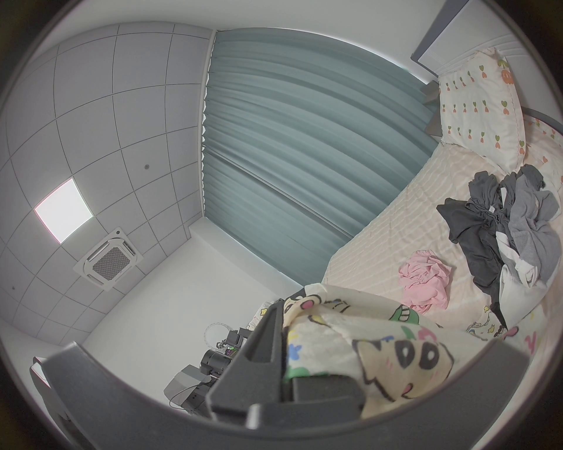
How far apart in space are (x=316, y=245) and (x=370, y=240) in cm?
104.2

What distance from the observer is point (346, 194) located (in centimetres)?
149.4

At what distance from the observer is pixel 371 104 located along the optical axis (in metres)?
0.921

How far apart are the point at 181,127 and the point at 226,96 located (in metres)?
0.738

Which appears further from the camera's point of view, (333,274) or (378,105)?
(333,274)

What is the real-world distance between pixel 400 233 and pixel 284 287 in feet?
8.045

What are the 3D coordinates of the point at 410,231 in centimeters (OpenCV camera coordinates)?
(69.9, 3.4, 66.3)

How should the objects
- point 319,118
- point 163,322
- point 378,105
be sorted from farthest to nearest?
point 163,322 → point 319,118 → point 378,105

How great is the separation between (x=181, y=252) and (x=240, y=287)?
1506mm

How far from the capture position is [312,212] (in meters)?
1.829

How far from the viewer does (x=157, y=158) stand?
5.091ft

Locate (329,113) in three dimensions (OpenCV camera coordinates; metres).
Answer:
(0.433, -0.991, 1.126)

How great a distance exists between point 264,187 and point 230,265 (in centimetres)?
180.6

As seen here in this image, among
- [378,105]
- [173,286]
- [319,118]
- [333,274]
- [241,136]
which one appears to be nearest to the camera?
[378,105]

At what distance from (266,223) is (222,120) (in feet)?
5.284

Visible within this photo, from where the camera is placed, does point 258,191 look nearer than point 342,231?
No

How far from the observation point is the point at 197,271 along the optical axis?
278.9 cm

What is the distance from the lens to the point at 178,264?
2.753 m

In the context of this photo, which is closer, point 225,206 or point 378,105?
point 378,105

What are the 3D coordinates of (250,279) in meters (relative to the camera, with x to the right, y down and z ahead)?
(-0.593, 1.041, 2.802)

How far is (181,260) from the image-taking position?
9.308 ft

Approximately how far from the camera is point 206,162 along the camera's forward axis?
7.393 ft

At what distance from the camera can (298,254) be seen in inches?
94.65
